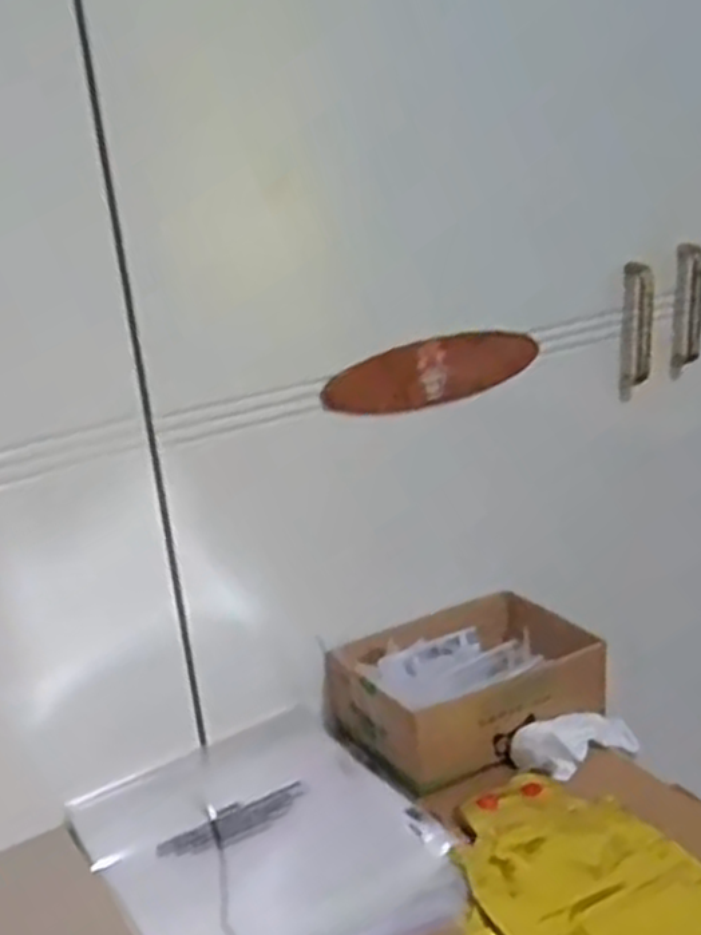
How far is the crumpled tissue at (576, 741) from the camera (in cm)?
76.2
